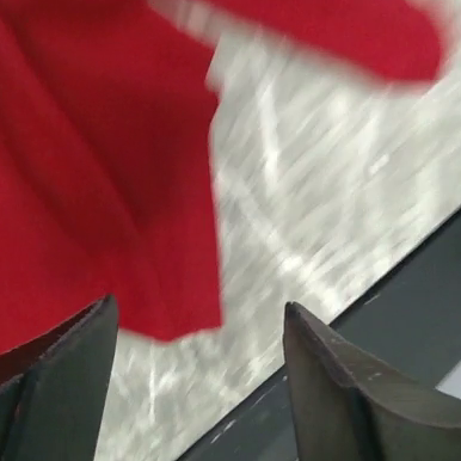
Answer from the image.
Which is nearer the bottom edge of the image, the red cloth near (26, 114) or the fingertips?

the fingertips

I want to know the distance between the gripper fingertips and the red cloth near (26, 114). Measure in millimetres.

~114 millimetres

